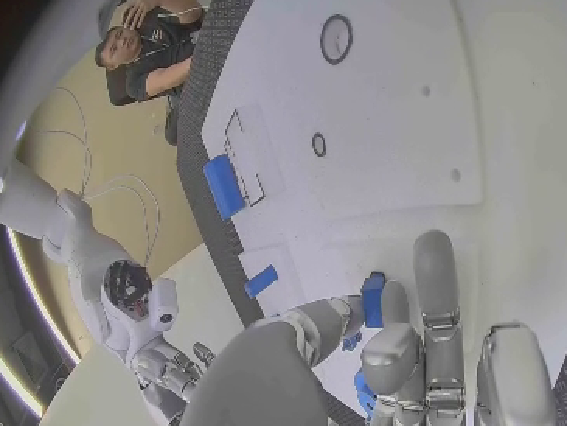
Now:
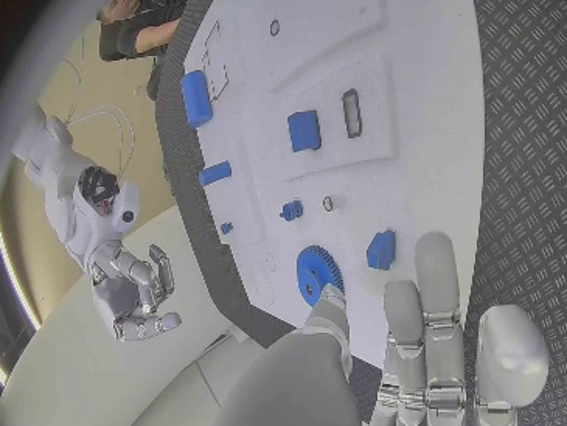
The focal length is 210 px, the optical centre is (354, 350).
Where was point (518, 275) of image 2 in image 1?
out of view
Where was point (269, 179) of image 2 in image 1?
[322, 296]
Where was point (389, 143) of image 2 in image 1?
[470, 339]
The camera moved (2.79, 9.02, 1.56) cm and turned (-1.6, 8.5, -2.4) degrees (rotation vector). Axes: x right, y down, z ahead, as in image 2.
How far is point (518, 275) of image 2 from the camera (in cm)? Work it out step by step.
Match in image 1: out of view, so can't triangulate
Depth by eye ≈ 10.2 cm
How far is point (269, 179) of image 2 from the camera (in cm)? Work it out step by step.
Match in image 1: (322, 296)
Lens distortion: too large to triangulate
Depth by eye ≈ 17.9 cm
